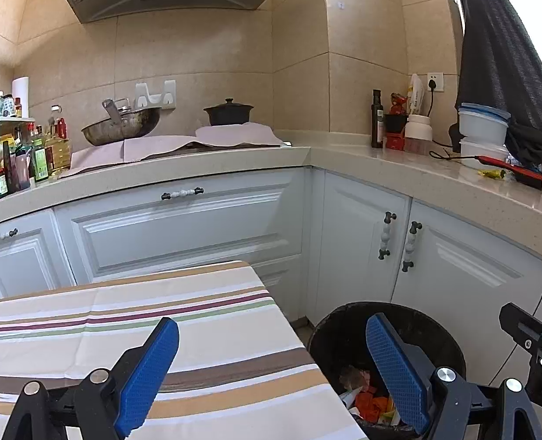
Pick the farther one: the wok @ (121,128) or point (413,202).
The wok @ (121,128)
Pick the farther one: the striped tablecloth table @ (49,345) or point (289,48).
Point (289,48)
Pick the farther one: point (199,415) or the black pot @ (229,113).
The black pot @ (229,113)
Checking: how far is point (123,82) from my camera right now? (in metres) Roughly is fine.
Roughly 0.98 m
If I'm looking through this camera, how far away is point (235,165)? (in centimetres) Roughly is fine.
Roughly 75 cm
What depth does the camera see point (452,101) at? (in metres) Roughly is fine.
Roughly 0.82 m
